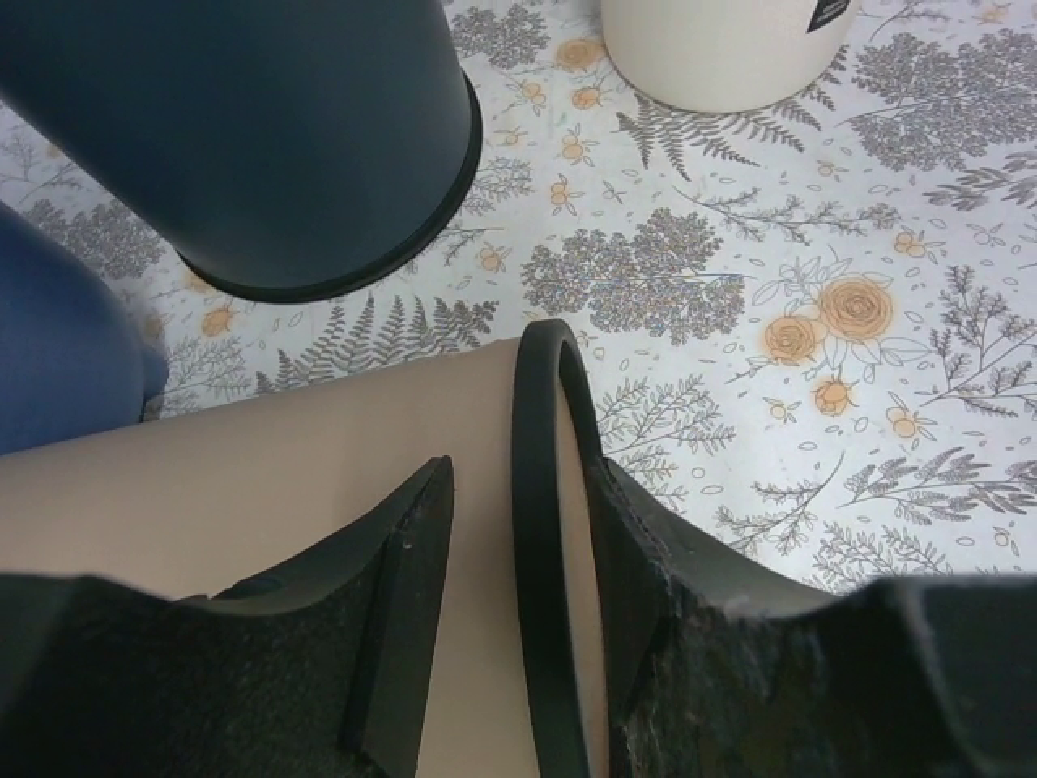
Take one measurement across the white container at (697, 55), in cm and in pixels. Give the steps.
Physical size ≈ 13.6 cm
Edges: (611, 56), (833, 56)
Size in pixels = 833 − 611 = 222 px
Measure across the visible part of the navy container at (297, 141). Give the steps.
Physical size ≈ 22.5 cm
Edges: (65, 151), (478, 151)
Size in pixels = 478 − 65 = 413 px
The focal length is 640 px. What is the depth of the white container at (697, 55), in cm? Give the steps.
Depth = focal length × physical size ÷ size in pixels = 640 × 13.6 ÷ 222 = 39.2 cm
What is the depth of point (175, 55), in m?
0.236
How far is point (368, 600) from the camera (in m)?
0.071
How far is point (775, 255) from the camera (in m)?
0.371
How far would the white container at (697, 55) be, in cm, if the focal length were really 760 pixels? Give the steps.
Depth = focal length × physical size ÷ size in pixels = 760 × 13.6 ÷ 222 = 46.6 cm
